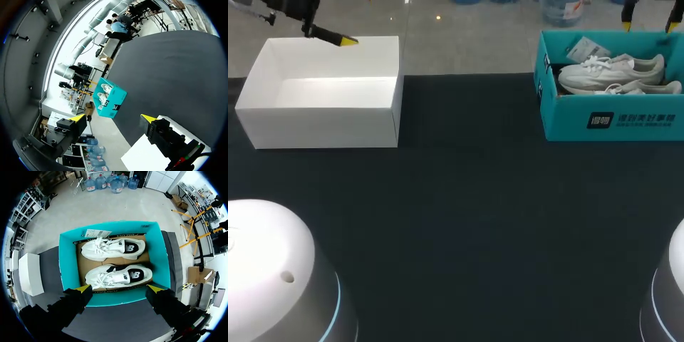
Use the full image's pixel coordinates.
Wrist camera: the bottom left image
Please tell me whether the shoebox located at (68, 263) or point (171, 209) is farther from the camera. point (171, 209)
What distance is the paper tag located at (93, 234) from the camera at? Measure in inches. 12 inches
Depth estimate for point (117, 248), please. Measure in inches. 11 inches
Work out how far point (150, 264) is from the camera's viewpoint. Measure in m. 0.38 meters
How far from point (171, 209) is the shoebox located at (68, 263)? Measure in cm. 254 centimeters
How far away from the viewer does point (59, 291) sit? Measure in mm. 334 millimeters
